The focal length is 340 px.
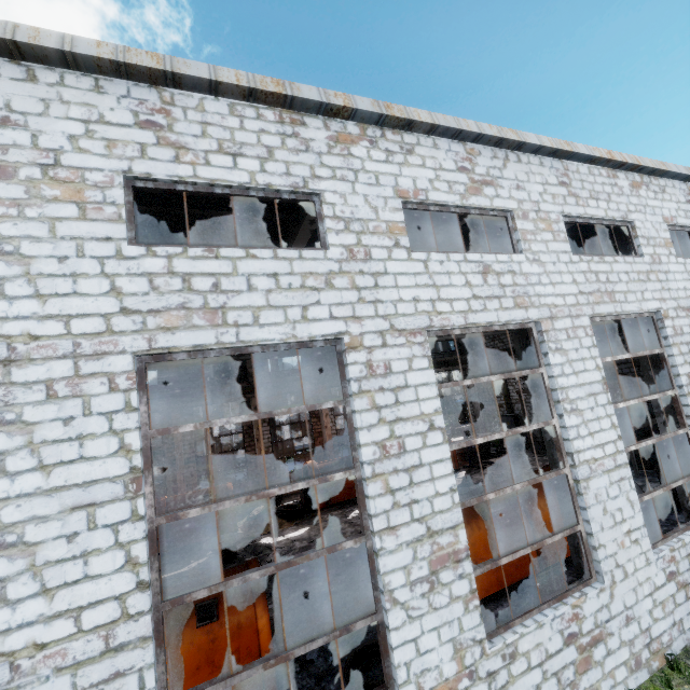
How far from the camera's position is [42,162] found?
445 centimetres

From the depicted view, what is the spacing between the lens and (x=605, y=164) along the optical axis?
926 cm

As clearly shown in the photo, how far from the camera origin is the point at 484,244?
1378 cm

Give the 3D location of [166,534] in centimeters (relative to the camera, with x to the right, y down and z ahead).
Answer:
(-804, 853, 1555)

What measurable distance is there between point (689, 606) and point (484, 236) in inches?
463

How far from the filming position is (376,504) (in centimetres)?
518

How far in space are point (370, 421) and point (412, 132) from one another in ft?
19.0

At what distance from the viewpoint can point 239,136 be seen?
5.55m

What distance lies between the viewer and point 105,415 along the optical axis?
13.6 ft

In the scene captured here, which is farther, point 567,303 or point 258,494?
point 567,303

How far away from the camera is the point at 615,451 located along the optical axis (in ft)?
24.0

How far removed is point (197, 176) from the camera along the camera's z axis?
5168 millimetres

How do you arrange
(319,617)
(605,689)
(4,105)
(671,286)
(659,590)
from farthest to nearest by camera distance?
(671,286) > (319,617) > (659,590) > (605,689) > (4,105)

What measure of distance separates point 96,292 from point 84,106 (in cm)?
271

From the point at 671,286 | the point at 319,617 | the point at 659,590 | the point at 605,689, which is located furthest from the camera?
the point at 671,286

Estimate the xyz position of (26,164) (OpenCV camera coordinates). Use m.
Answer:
(-4.04, -2.29, 4.38)

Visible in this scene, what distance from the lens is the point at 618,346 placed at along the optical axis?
1880cm

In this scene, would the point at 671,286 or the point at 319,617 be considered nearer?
the point at 319,617

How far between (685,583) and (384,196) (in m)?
10.2

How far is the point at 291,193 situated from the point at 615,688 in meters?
10.3

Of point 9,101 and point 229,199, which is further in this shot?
point 229,199

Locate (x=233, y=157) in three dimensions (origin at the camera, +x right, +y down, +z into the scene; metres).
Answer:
(-1.76, -2.95, 5.44)

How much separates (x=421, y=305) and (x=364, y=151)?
3078mm
